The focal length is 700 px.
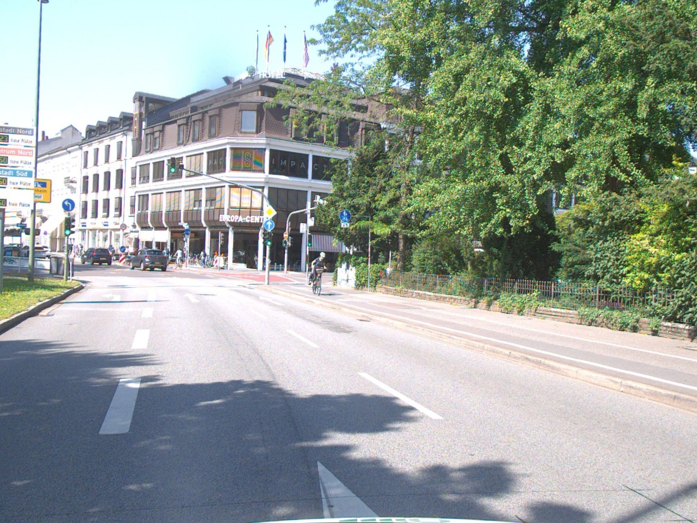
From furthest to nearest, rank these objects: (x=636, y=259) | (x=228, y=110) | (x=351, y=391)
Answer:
(x=228, y=110) → (x=636, y=259) → (x=351, y=391)

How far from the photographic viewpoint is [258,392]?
8.34 metres

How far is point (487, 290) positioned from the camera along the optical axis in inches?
930

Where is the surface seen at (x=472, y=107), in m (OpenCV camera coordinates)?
(3.61, -4.25, 20.33)

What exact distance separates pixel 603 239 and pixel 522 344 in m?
5.87

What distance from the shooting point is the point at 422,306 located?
2332cm

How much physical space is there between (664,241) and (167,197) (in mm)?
65457

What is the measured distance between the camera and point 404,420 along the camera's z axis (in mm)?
7031

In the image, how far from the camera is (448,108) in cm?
2121

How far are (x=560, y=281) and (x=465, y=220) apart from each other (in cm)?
378

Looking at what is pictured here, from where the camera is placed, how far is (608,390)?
921 cm

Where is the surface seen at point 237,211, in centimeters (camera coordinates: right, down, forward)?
(-1008, -430, 6373)

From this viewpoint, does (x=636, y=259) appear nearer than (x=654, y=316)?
No

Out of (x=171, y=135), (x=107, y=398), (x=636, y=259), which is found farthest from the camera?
(x=171, y=135)

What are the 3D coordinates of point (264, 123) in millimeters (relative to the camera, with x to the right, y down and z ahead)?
(-7618, -11889, 63793)

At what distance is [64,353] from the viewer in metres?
11.3

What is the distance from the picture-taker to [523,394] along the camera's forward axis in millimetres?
8748

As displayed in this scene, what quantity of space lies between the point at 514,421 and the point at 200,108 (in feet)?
243

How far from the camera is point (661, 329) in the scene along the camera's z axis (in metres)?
15.3

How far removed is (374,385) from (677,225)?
950cm

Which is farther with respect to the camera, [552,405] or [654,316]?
[654,316]

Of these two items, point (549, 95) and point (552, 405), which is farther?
point (549, 95)

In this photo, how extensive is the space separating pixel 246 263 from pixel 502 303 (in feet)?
158
